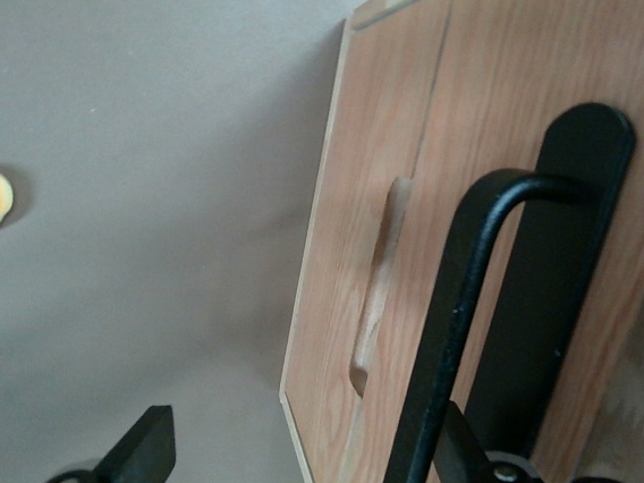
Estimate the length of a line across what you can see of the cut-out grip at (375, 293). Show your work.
True size ≈ 12.2 cm
Opposite edges: (354, 388), (402, 178)
Size in the image = √((402 - 354)² + (388 - 178)²) = 215 px
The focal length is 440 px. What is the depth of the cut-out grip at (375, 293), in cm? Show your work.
Distance = focal length × true size / size in the image = 440 × 12.2 / 215 = 25.0 cm
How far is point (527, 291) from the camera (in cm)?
13.2
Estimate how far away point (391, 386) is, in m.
0.213
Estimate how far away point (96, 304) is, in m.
0.342
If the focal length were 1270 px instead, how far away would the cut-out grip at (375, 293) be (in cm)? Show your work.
Distance = focal length × true size / size in the image = 1270 × 12.2 / 215 = 72.1 cm
